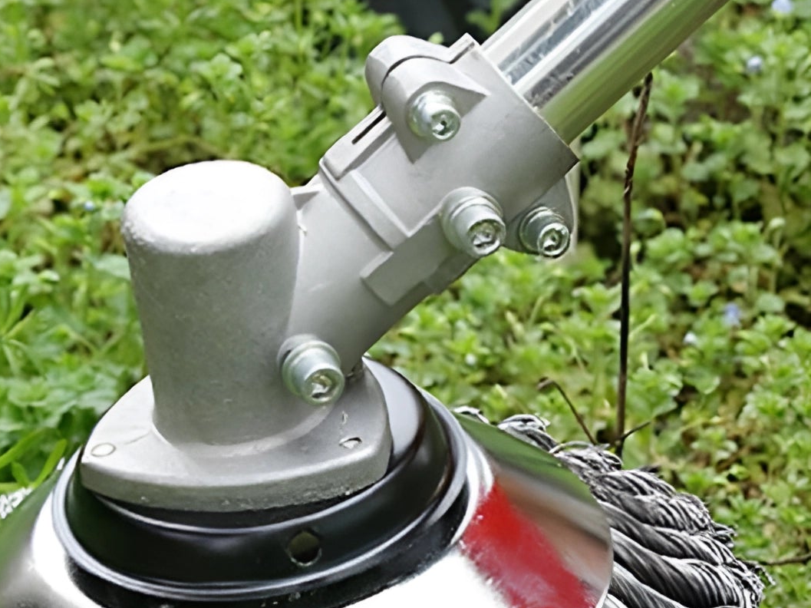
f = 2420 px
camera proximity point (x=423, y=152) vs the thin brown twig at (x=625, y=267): point (x=423, y=152)
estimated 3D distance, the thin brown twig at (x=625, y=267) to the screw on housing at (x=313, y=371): 20.5 cm
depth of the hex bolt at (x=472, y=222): 49.0 cm
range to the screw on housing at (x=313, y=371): 49.3 cm
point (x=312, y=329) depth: 50.6 cm
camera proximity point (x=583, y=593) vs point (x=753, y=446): point (x=583, y=593)
